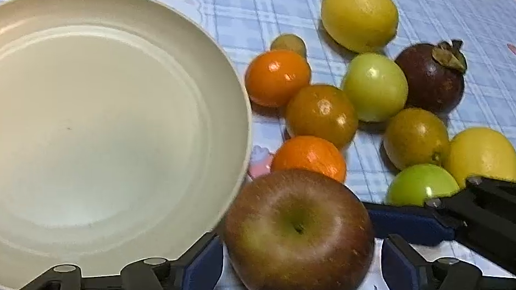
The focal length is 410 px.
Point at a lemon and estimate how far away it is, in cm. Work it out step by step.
Location: (358, 15)
Edges: (321, 17), (398, 17)
Size in the image = 398 − 321 = 77 px
Physical size ≈ 6.0 cm
Distance from the camera = focal length × physical size / size in the image = 410 × 6.0 / 77 = 31.9 cm
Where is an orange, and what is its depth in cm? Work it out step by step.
Location: (315, 154)
Edges: (277, 152), (344, 161)
Size in the image = √((344 − 277)² + (161 − 152)²) = 68 px
Physical size ≈ 3.5 cm
Distance from the camera = focal length × physical size / size in the image = 410 × 3.5 / 68 = 21.1 cm
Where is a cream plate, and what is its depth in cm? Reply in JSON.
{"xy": [80, 127], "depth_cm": 20.2}
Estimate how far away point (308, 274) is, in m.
0.147
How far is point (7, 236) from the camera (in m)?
0.154
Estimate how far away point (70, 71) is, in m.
0.214
